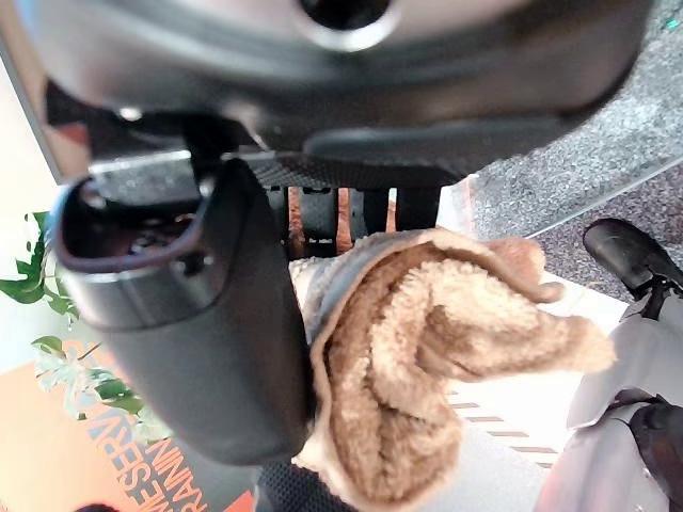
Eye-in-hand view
### Need the closer of the spot at (590, 416) and the spot at (252, 286) to the camera.
The spot at (252, 286)

### between the spot at (112, 491) and the spot at (581, 185) which is further from camera
The spot at (112, 491)

### Estimate depth: the spot at (185, 421). [centimeters]
About 7.0cm

### What's the range from the camera to the spot at (266, 405), in centimeters?
About 7.5cm

### Quick one: depth of the spot at (207, 77), in centimeters?
About 4.4cm

### how far the spot at (266, 405) from the spot at (581, 185)
[centimeters]
About 62.9cm

### How far apart, point to point, are the spot at (112, 491) and the spot at (590, 416), in centimeters?
About 151.3cm

